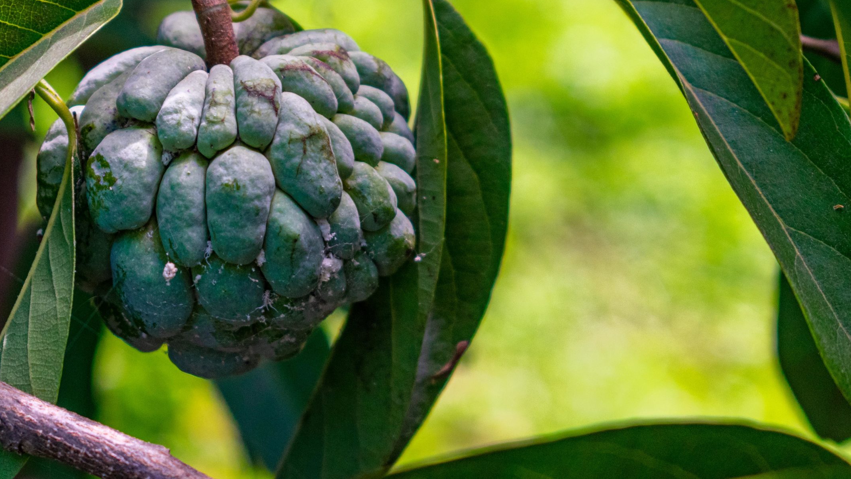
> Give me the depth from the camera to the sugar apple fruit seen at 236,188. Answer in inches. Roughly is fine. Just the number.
8
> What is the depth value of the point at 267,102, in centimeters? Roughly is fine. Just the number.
20
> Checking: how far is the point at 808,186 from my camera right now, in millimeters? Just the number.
206
